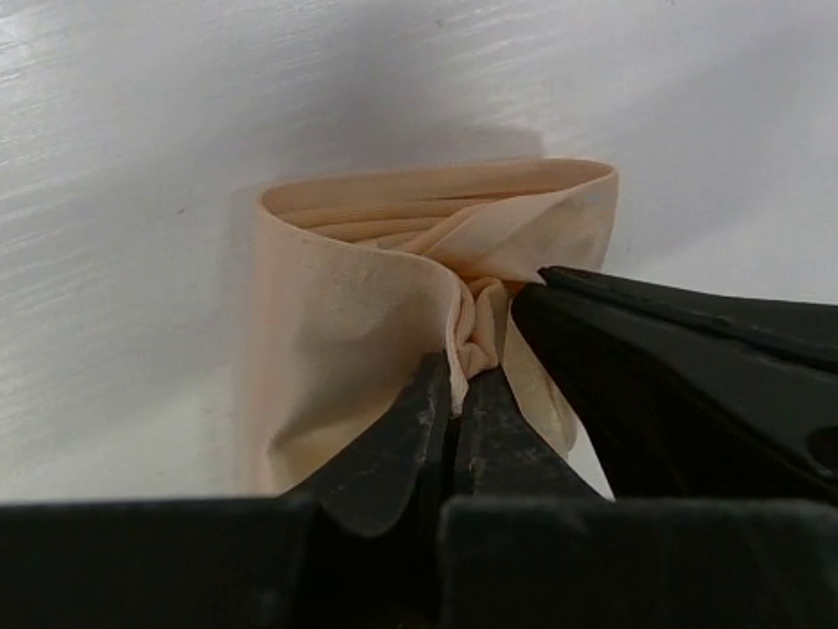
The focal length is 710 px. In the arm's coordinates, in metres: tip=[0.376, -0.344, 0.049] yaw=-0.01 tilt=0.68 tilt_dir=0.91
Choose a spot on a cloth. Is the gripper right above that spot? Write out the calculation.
Cloth: pixel (383, 268)
Going straight down, the gripper lands at: (407, 313)
Error right in the picture ≈ -0.013 m
Error up in the picture ≈ 0.022 m
Picture right, in the arm's axes = (cos(yaw), sin(yaw)) = (cos(-0.01), sin(-0.01)) = (1.000, -0.010)
Picture up, in the arm's axes = (-sin(yaw), cos(yaw)) = (0.010, 1.000)
Move = error right * picture right + error up * picture up = -0.013 * (1.000, -0.010) + 0.022 * (0.010, 1.000) = (-0.013, 0.022) m
Target = tip + move = (0.376, -0.344) + (-0.013, 0.022) = (0.363, -0.322) m
Distance to move = sqrt((-0.013)^2 + 0.022^2) = 0.026 m
Lined up (within 0.02 m)? 0.026 >= 0.02, so no
